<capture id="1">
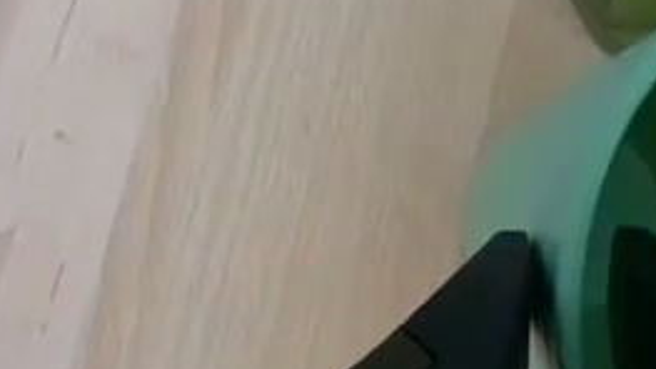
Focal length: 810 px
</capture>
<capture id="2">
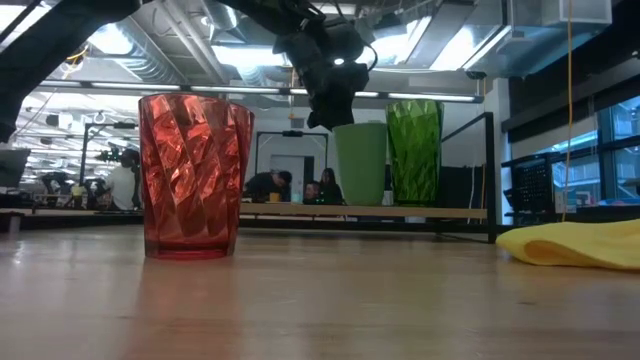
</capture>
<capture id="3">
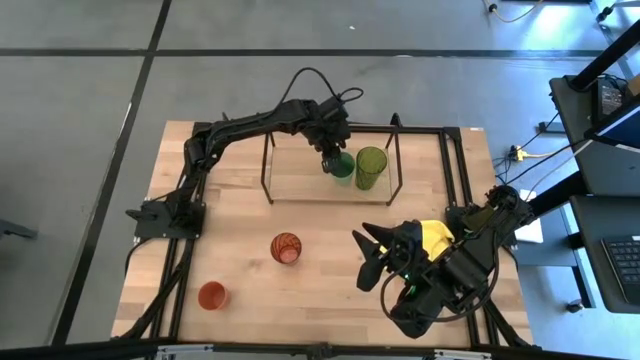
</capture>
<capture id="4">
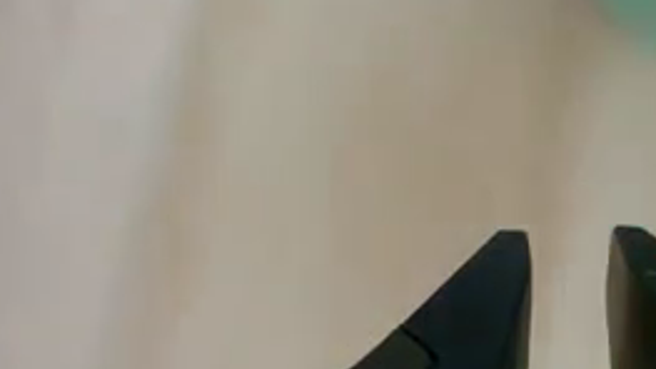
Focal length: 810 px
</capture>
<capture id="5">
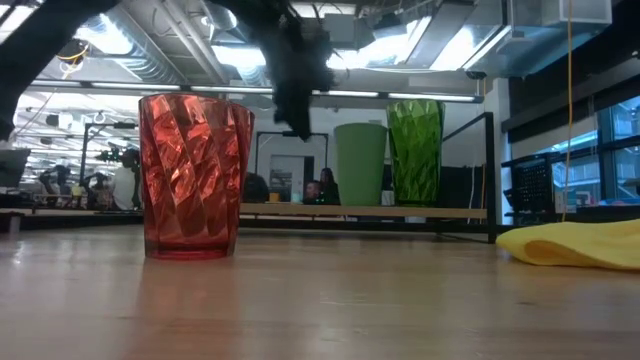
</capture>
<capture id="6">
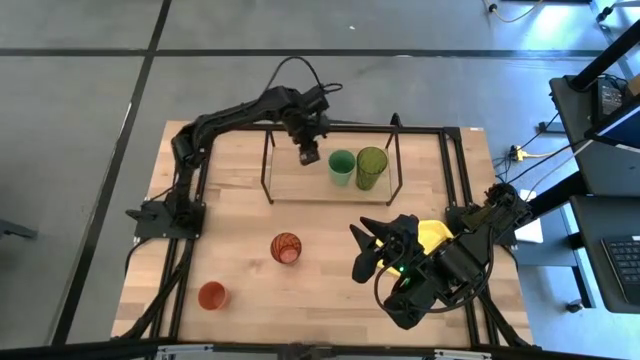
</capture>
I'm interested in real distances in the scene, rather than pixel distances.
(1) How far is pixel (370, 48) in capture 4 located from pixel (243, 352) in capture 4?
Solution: 9.0cm
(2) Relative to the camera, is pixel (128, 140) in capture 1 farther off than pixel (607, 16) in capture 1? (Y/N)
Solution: Y
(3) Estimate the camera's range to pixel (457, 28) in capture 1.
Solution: 23.7cm
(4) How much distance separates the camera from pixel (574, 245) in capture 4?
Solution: 22.8cm
